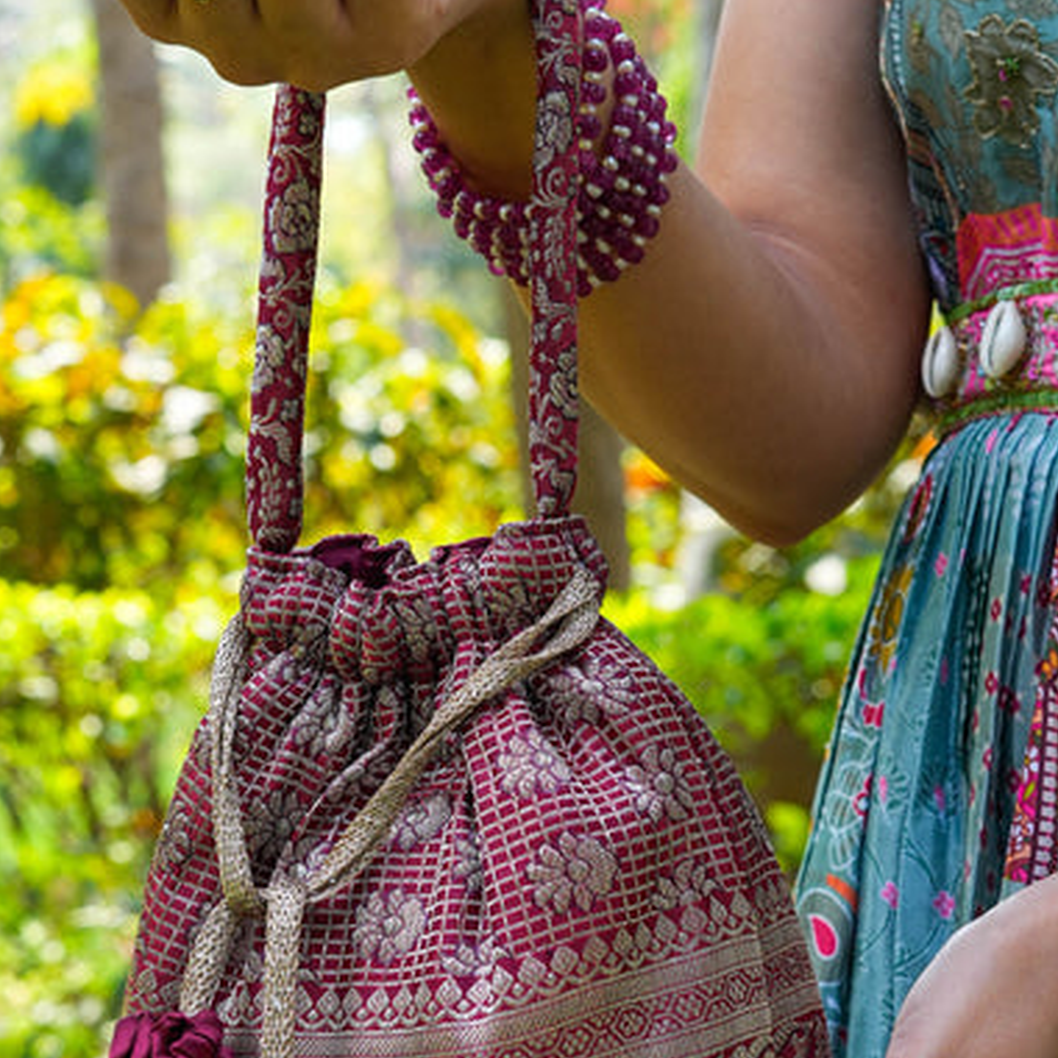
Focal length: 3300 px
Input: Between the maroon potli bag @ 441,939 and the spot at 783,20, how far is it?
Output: 35.0 cm
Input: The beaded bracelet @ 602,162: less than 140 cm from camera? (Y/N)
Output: Y
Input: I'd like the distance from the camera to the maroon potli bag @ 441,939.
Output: 83.7 cm
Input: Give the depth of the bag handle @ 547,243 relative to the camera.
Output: 86.8 cm
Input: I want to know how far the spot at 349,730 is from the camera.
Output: 86.2 cm
